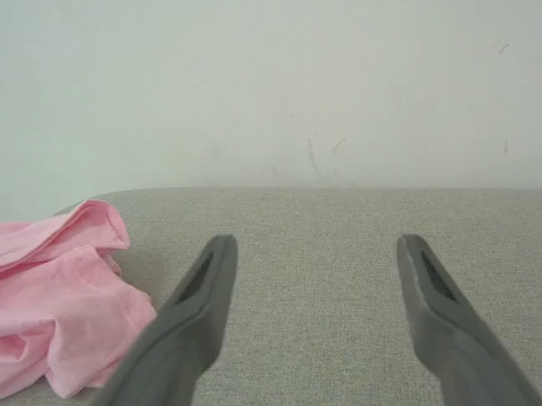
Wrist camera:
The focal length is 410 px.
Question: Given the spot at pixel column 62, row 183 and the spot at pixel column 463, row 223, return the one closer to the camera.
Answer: spot at pixel column 463, row 223

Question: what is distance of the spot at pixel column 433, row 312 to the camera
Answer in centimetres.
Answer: 7.5

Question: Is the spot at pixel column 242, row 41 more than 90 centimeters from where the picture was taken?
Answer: No.

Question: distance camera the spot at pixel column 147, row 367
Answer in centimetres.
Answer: 7.1

